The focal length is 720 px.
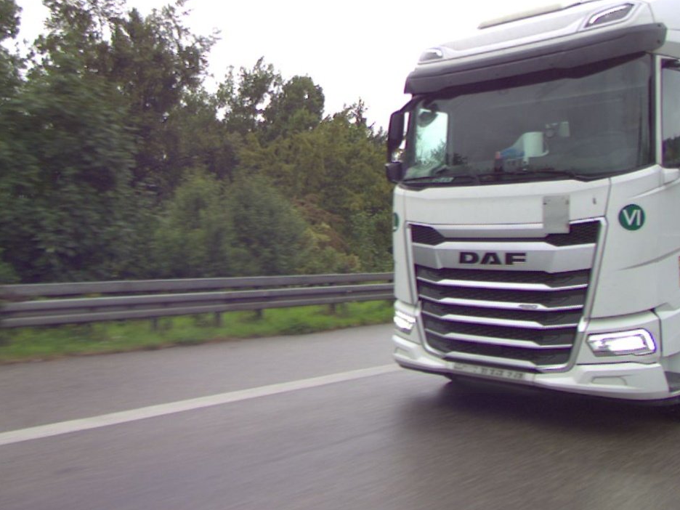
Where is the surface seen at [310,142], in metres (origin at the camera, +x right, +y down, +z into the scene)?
(-1.47, -5.10, 34.20)

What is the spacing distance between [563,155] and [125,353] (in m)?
5.76

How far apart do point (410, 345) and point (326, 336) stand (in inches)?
174

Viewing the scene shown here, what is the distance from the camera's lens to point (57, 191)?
1318 cm

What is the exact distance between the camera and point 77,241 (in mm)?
13491

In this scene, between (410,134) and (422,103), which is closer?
(422,103)

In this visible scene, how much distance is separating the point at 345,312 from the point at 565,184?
320 inches

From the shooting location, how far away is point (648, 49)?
6228 millimetres

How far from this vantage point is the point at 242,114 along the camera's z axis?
177ft

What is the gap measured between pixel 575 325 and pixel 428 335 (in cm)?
140

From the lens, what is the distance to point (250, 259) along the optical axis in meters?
18.2

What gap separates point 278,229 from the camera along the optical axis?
19.1 m

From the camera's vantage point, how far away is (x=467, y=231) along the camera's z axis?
695cm

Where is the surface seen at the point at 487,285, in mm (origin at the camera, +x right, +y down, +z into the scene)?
(1300, 270, 6955)

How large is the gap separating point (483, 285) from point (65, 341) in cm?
549

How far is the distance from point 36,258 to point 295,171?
2475 cm

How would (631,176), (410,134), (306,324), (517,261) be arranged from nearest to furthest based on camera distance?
(631,176) → (517,261) → (410,134) → (306,324)

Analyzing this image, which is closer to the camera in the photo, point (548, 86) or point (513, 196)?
point (513, 196)

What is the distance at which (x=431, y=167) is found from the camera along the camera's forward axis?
296 inches

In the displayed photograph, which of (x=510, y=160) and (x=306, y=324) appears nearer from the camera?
(x=510, y=160)

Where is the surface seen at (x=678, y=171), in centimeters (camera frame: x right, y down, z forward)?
(260, -64, 631)

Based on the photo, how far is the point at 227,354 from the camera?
945cm

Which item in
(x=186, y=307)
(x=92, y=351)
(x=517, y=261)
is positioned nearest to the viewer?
(x=517, y=261)
